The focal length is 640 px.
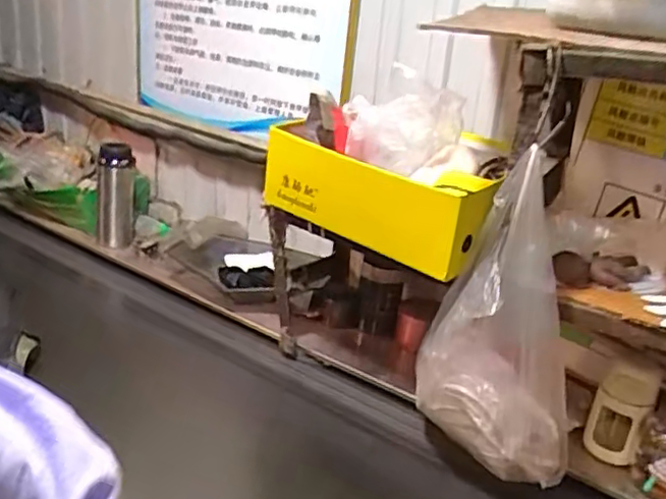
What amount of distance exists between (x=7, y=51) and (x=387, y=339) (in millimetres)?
1317

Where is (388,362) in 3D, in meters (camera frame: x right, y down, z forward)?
(0.099, 0.202, 1.150)

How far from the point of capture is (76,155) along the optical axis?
60.94 inches

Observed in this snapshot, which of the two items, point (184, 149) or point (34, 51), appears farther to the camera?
point (34, 51)

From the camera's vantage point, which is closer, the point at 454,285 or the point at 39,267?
the point at 454,285

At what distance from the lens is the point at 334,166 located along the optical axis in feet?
2.843

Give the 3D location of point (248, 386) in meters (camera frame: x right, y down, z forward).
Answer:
(-0.135, 0.220, 1.028)

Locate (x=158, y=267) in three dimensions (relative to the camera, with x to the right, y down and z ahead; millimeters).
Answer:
(-364, 37, 1330)

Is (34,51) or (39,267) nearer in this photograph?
(39,267)

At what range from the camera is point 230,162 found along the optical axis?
4.523ft

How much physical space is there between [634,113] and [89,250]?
1.123m

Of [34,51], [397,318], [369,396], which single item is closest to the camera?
[369,396]

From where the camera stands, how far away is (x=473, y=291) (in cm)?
78.6

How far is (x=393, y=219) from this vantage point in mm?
875

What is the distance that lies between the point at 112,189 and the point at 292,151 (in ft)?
2.167

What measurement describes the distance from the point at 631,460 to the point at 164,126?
1.138 metres

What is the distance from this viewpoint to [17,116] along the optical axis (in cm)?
177.7

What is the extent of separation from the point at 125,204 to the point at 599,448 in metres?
1.083

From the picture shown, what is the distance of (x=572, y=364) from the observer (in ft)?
3.517

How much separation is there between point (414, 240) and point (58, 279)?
2.799 ft

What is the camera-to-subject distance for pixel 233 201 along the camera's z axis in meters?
1.429

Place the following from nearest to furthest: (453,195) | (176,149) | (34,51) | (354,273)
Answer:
(453,195) < (354,273) < (176,149) < (34,51)

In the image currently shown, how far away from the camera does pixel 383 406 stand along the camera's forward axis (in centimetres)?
101.4
